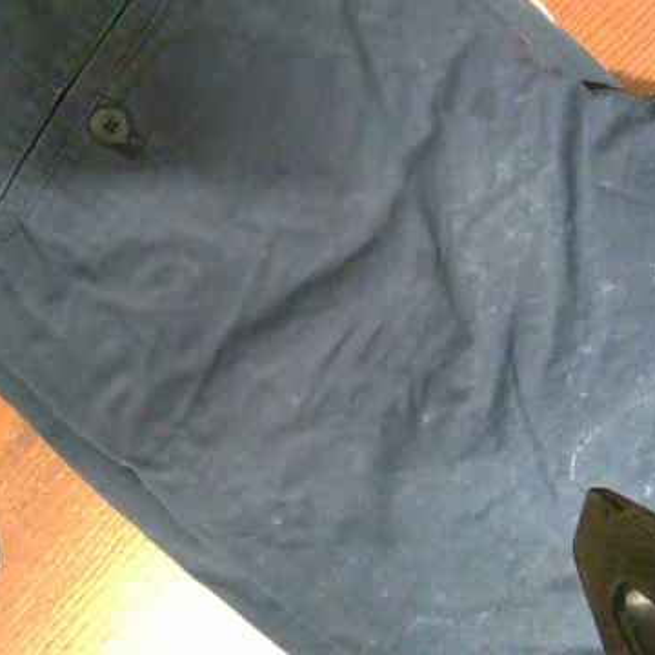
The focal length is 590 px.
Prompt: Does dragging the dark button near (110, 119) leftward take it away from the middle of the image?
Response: yes

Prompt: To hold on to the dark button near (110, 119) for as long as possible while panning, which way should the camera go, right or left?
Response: left

